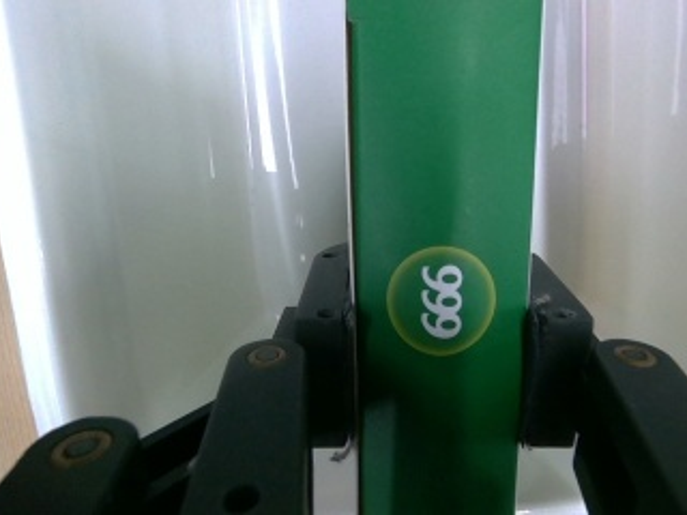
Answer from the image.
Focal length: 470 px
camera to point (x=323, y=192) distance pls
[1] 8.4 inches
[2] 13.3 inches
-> [1]
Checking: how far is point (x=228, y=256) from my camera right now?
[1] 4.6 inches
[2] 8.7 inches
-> [2]
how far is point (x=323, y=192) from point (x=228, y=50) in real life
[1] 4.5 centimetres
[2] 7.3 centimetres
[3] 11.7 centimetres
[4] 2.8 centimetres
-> [2]
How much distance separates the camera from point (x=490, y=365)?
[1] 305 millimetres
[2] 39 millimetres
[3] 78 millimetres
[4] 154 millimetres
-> [3]
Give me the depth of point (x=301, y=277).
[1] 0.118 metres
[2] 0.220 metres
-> [2]
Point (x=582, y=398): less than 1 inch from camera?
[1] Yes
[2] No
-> [2]
